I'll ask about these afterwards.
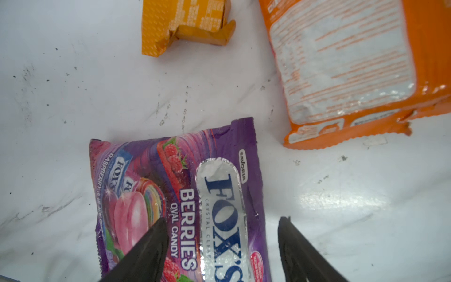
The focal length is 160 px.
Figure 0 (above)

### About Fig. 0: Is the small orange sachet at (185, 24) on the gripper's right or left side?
I'm going with left.

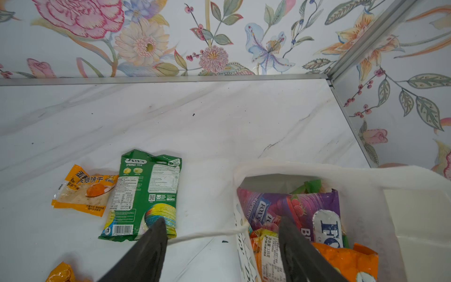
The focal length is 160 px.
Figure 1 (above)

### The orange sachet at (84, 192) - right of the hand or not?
no

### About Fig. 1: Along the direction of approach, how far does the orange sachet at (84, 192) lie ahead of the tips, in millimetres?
Looks like 169 millimeters.

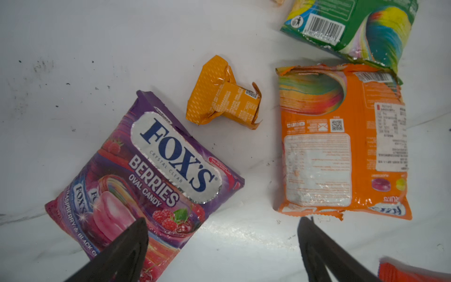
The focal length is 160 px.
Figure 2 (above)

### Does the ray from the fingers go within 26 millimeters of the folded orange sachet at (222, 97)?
no

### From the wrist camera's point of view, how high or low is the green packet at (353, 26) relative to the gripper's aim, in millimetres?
Should be 109 millimeters up.

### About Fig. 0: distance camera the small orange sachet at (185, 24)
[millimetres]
I'd estimate 116 millimeters.

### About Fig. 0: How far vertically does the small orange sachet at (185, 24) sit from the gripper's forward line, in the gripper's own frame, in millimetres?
Move 105 millimeters up.

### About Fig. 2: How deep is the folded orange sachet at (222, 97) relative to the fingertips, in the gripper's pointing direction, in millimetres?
Roughly 102 millimeters ahead of the tips.

